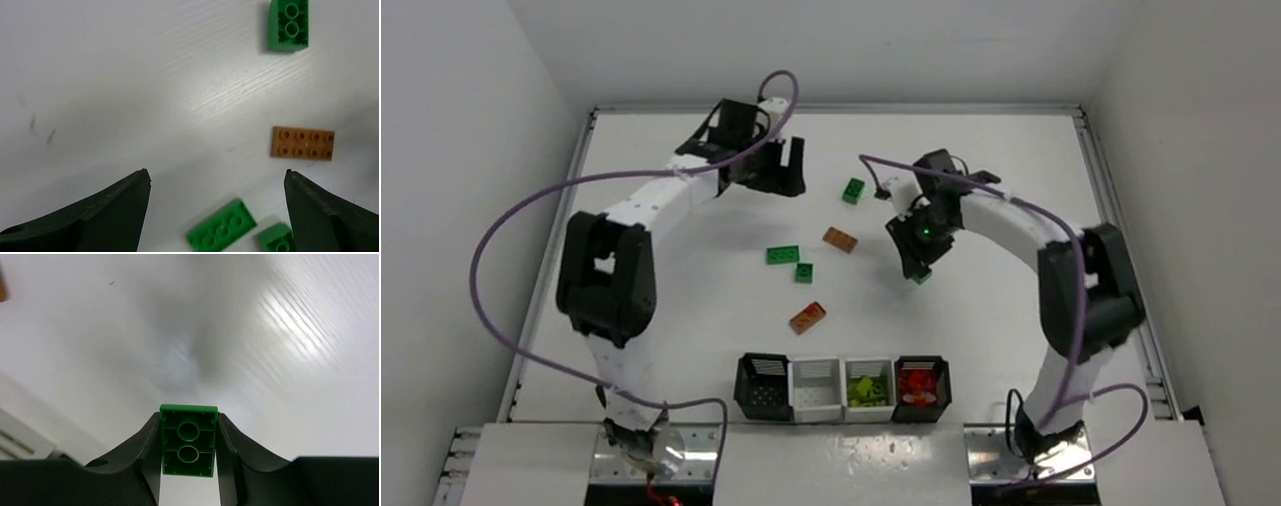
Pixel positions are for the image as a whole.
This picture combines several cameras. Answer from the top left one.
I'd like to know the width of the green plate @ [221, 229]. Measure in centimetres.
Approximately 3.5 cm.
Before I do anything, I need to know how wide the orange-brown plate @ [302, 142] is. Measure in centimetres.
Approximately 3.0 cm.
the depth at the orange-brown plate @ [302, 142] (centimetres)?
Approximately 27.9 cm.
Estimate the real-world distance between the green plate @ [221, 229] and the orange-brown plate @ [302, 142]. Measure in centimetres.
Approximately 11.6 cm.
